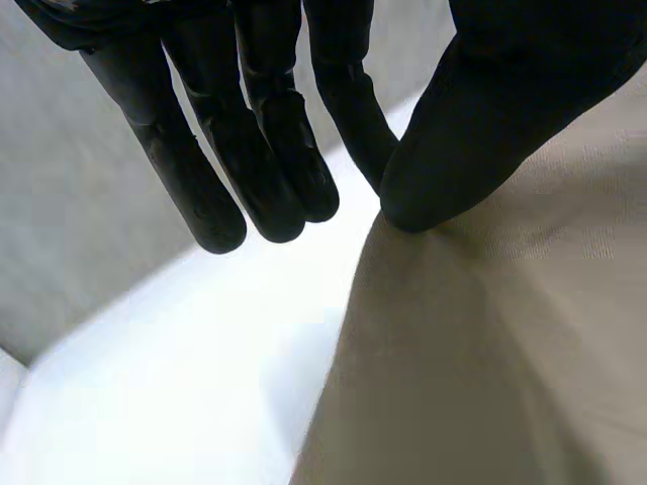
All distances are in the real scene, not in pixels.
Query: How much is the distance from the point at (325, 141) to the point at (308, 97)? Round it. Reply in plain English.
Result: It's about 3 inches.
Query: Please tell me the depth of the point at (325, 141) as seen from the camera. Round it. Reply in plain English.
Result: Somewhere near 30 inches.
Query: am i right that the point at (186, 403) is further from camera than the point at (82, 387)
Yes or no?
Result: No
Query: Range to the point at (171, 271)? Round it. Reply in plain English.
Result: 27 inches from the camera.
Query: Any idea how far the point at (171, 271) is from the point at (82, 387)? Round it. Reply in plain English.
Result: Straight line: 9 inches.
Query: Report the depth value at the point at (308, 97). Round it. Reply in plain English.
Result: The camera is 28 inches from the point at (308, 97).
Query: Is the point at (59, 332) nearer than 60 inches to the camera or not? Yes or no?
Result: Yes
